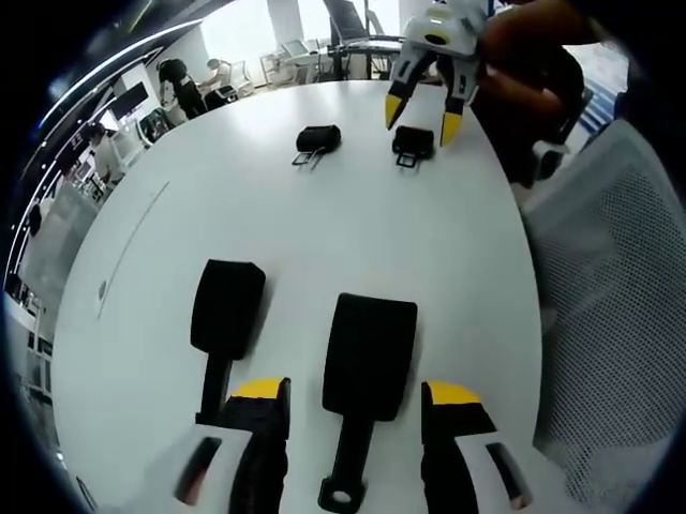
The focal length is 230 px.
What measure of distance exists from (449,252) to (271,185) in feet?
0.662

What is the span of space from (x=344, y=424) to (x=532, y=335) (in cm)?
16.0

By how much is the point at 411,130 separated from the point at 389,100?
0.156 ft

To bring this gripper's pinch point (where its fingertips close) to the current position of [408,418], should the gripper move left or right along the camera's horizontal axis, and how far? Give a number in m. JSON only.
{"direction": "right", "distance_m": 0.034}

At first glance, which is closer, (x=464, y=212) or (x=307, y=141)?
(x=464, y=212)

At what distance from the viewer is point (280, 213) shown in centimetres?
21.3

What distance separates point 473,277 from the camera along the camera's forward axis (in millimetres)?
166

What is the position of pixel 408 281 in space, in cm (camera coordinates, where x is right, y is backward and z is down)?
(4.3, -17.0, 0.8)

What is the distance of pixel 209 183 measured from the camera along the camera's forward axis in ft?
0.853

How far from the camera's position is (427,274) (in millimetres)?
171

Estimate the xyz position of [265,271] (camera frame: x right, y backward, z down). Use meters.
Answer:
(-0.075, -0.184, 0.001)

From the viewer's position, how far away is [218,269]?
0.155m

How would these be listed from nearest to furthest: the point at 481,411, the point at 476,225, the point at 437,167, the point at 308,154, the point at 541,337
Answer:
the point at 481,411, the point at 541,337, the point at 476,225, the point at 437,167, the point at 308,154

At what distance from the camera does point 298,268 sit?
0.183 m

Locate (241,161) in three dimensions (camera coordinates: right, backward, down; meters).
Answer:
(-0.161, -0.273, -0.159)

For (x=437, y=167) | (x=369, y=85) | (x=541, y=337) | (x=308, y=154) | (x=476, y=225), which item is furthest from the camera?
(x=369, y=85)

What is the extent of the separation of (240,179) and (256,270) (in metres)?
0.163

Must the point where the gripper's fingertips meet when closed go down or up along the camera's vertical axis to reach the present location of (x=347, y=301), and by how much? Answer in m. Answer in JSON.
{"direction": "up", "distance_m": 0.040}

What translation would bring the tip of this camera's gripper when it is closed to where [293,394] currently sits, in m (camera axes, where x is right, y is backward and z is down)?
(-0.045, -0.022, 0.029)

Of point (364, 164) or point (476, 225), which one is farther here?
point (364, 164)

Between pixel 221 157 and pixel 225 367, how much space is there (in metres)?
0.320

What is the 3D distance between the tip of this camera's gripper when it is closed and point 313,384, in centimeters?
4.4

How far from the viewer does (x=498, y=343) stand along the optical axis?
0.457 ft

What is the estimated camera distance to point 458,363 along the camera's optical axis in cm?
13.8

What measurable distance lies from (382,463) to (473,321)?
0.122 m

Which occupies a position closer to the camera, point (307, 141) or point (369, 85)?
point (307, 141)

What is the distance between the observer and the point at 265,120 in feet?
1.113
